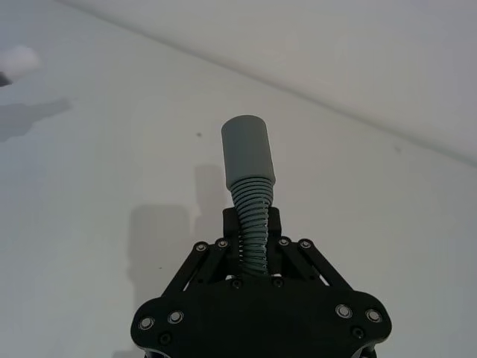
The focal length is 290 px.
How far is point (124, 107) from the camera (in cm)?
30.1
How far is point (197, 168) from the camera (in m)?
0.272
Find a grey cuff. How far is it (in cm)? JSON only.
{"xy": [247, 149], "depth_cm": 17.2}
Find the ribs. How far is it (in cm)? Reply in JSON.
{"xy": [251, 202], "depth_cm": 16.3}
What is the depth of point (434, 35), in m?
0.301
